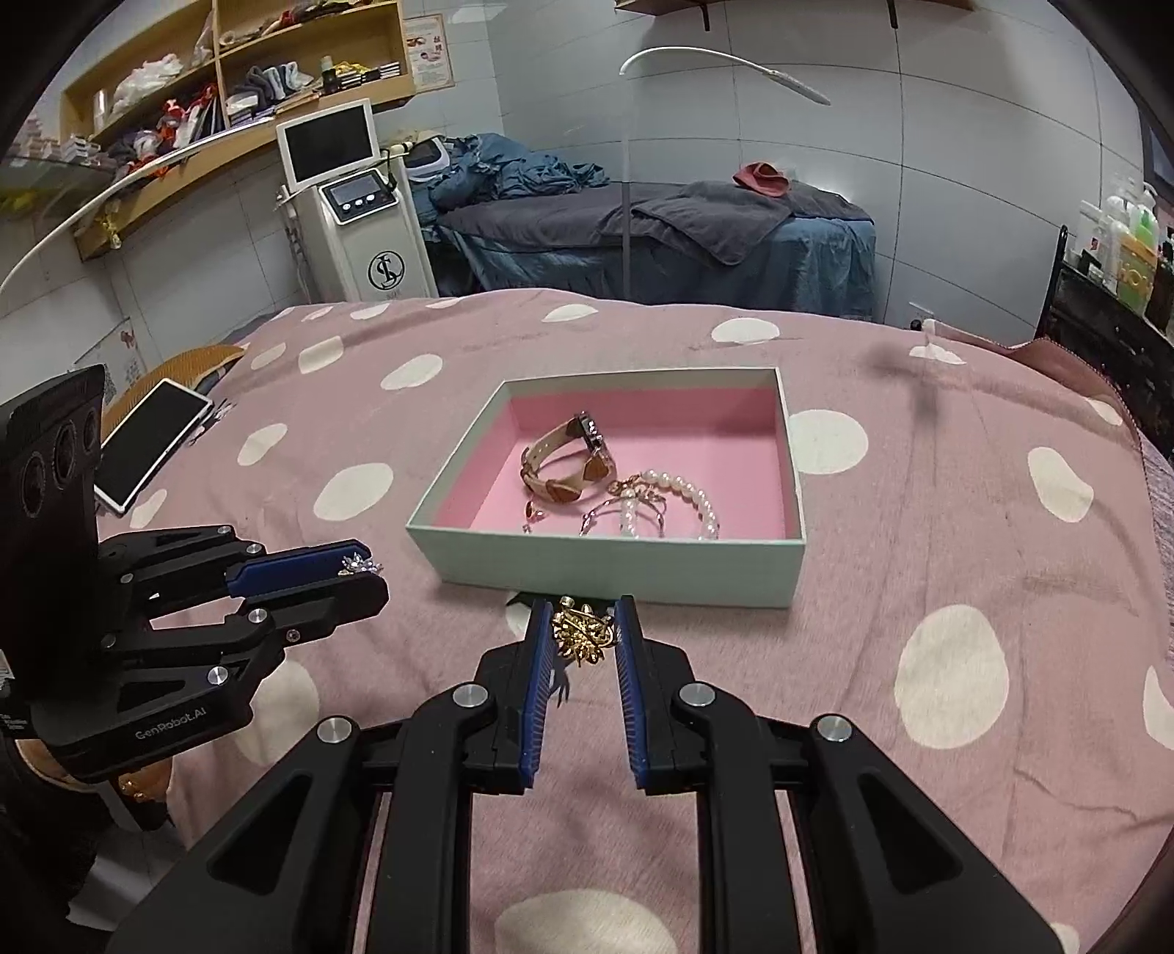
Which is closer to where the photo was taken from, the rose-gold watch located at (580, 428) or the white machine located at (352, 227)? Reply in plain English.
The rose-gold watch.
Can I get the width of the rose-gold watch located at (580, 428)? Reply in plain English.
Around 5.7 centimeters, I'd say.
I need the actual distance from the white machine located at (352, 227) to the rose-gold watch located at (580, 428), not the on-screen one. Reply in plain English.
Roughly 136.0 centimeters.
